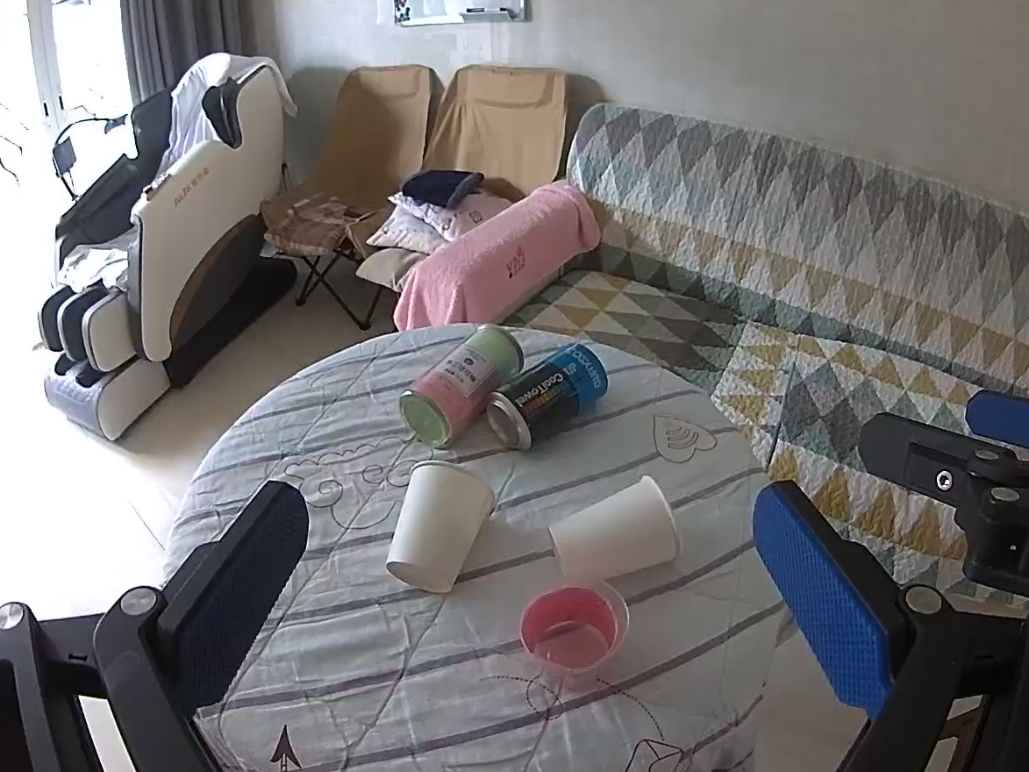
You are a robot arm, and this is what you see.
the blue-black can @ (x=560, y=387) width, estimated ... 2.4 inches
the blue-black can @ (x=560, y=387) size along longest axis ... 4.8 inches
the blue-black can @ (x=560, y=387) depth estimate ... 19.6 inches
